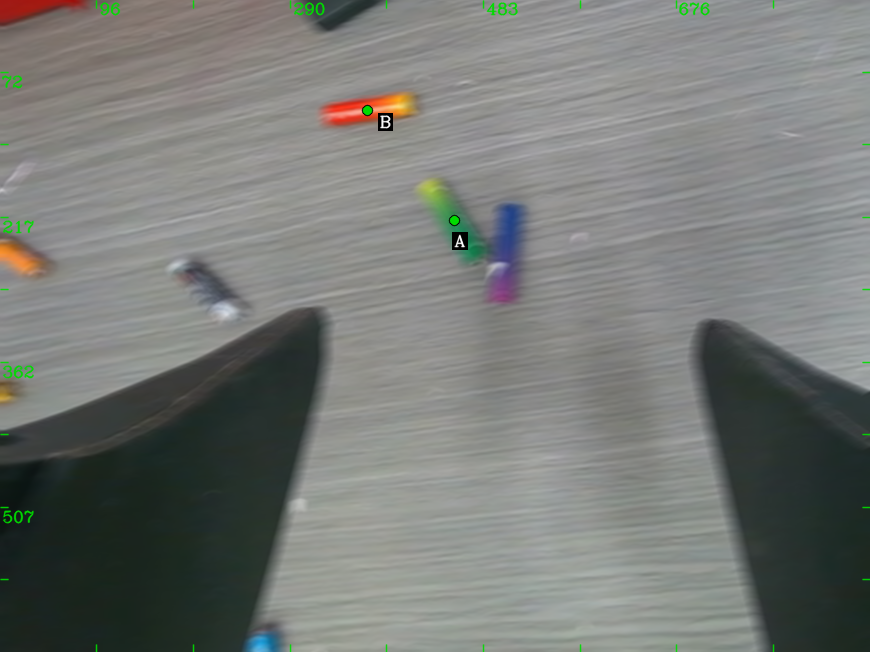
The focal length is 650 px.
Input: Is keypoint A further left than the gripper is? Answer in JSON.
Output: {"answer": true}
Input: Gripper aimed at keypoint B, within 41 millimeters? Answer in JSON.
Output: {"answer": false}
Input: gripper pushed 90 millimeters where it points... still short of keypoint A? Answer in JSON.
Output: {"answer": true}
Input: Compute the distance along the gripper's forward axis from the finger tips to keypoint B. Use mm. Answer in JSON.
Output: {"answer_mm": 161}
